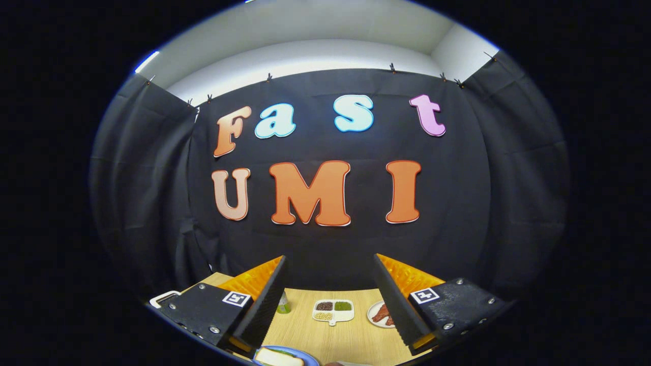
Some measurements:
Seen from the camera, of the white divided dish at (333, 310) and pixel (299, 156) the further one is pixel (299, 156).
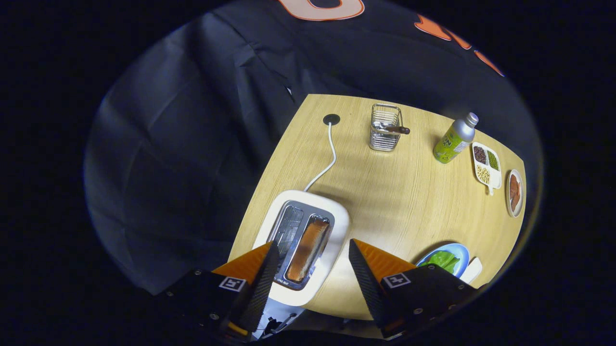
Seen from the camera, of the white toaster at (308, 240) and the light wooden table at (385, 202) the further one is the light wooden table.
